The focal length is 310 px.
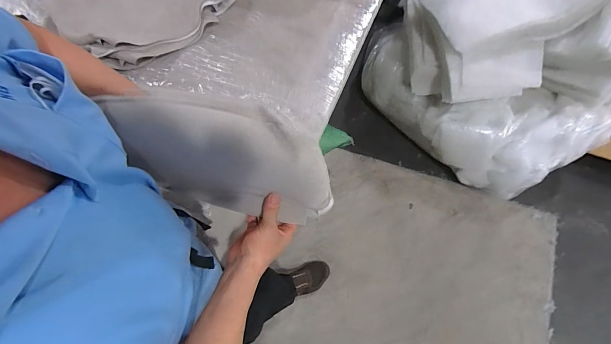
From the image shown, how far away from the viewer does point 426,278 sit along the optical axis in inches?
51.45

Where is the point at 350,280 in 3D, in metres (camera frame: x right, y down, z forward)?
(0.189, 0.455, 1.317)

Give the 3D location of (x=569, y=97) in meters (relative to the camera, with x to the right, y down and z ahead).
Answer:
(0.991, -0.279, 1.180)

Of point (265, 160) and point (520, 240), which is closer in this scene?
point (265, 160)

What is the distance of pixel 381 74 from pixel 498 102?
1.556 feet

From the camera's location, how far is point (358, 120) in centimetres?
156.7

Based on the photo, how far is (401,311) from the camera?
1273 millimetres

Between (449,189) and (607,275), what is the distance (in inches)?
27.40

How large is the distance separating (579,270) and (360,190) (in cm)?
95.6

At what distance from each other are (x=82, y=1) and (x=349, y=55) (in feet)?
2.443

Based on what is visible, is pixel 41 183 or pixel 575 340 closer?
pixel 41 183

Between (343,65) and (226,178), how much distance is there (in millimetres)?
476

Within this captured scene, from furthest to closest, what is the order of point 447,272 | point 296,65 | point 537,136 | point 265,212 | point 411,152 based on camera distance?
1. point 411,152
2. point 447,272
3. point 537,136
4. point 296,65
5. point 265,212

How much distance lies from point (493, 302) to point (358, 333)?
56.9 centimetres

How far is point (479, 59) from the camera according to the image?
1049 mm

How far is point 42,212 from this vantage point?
7.98 inches

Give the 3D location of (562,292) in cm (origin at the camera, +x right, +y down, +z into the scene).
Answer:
(105.1, 49.0, 128.2)

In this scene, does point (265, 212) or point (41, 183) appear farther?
point (265, 212)

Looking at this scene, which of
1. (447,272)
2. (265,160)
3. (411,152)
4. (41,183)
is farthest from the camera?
(411,152)

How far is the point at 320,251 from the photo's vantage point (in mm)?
1364

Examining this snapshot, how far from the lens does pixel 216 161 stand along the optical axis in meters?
0.445

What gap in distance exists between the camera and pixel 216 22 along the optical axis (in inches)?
32.23

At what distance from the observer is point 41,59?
0.287 metres
